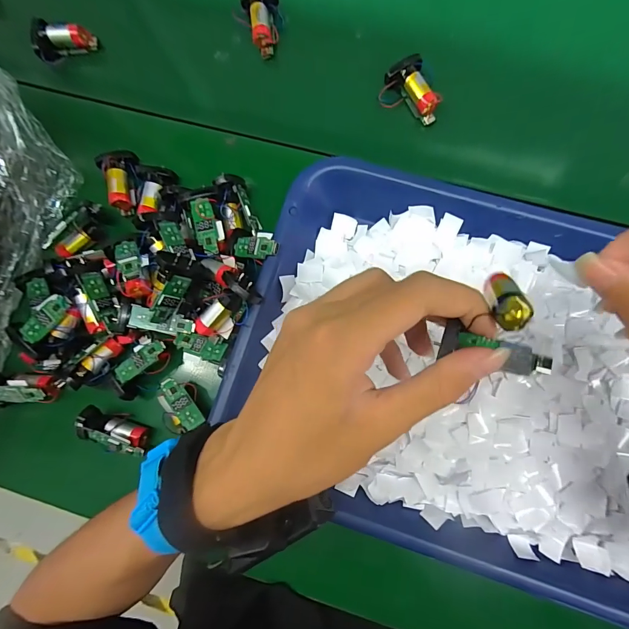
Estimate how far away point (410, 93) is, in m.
0.292
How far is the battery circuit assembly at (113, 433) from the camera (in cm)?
27.6
